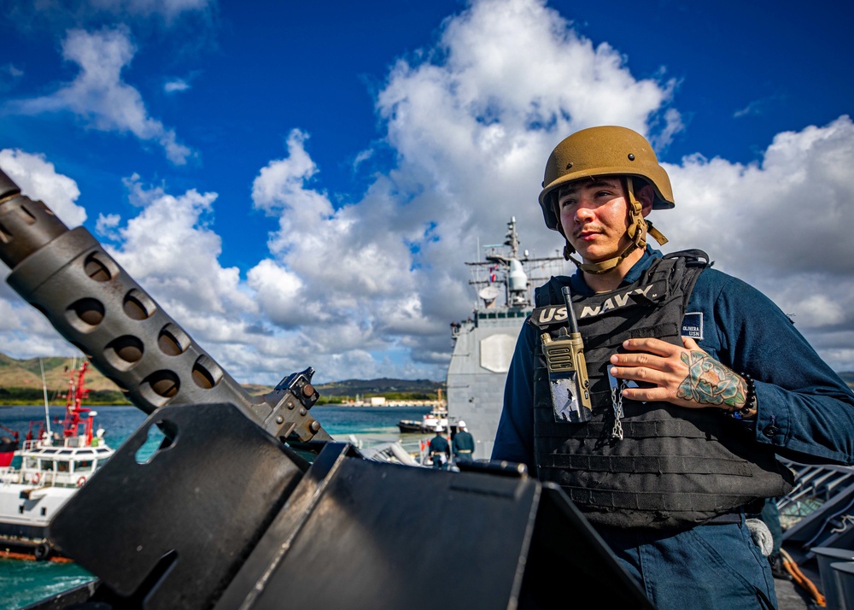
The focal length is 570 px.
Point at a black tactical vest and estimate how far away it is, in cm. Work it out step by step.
Location: (654, 435)
Endpoints: (554, 278), (693, 524)
Span in the image = sqrt((693 - 554)^2 + (524 - 278)^2) = 283 px
Actual span: about 46.7 cm
Distance from the camera = focal length * actual span / span in the image = 570 * 46.7 / 283 = 94.1 cm
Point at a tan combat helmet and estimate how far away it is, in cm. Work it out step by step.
Location: (606, 163)
Endpoints: (579, 132), (642, 249)
Span in the image = sqrt((642 - 579)^2 + (249 - 132)^2) = 133 px
Actual span: about 25.5 cm
Distance from the camera = focal length * actual span / span in the image = 570 * 25.5 / 133 = 109.3 cm
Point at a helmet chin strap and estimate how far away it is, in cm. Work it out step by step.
Location: (631, 231)
Endpoints: (582, 270), (643, 217)
Span in the image = sqrt((643 - 582)^2 + (270 - 217)^2) = 81 px
Actual span: about 15.3 cm
Distance from the camera = focal length * actual span / span in the image = 570 * 15.3 / 81 = 107.7 cm
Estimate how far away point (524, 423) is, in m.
1.18
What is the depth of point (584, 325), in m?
1.06
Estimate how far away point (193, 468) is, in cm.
63.5
